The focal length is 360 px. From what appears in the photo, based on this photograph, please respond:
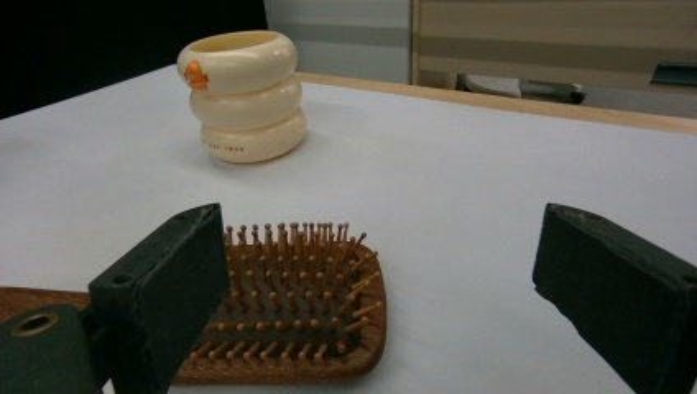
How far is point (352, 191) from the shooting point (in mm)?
281

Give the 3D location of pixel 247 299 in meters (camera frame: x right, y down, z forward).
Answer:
(-0.052, 0.054, 0.186)

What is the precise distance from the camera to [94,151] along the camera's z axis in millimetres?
380

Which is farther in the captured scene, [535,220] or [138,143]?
[138,143]

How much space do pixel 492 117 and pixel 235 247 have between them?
11.46 inches

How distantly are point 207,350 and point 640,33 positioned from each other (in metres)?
1.425

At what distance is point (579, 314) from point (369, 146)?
269 mm

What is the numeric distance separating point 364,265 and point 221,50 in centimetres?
25.6

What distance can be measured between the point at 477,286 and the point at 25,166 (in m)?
0.442

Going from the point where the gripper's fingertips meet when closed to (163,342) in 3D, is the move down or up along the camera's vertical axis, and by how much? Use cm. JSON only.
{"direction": "down", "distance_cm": 2.1}

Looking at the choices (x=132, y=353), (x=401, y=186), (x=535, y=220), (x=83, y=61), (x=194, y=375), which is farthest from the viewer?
(x=83, y=61)

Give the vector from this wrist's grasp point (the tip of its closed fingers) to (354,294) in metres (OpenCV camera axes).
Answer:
(-0.005, 0.043, 0.070)

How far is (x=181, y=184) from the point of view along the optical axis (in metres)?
0.309

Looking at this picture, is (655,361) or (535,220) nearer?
(655,361)

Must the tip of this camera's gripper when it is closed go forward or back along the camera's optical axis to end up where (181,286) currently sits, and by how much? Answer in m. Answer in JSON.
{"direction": "back", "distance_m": 0.039}

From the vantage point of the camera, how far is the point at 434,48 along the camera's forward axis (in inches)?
55.82

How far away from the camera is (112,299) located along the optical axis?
0.061 metres

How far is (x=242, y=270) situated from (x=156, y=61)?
1.529 m

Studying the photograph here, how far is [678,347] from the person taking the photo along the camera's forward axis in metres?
0.061

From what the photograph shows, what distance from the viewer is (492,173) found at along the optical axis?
0.285 metres

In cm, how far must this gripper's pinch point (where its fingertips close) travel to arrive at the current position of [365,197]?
16.1

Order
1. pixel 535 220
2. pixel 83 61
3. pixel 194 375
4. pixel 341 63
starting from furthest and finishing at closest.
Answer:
pixel 341 63 → pixel 83 61 → pixel 535 220 → pixel 194 375

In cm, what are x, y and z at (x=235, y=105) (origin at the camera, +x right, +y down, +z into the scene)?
(-9.2, -7.5, 29.3)

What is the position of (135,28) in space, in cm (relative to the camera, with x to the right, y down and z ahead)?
(-79.9, -63.4, 133.6)

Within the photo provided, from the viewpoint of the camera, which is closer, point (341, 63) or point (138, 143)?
point (138, 143)

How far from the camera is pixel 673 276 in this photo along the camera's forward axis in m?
0.061

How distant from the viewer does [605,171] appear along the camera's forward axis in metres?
0.274
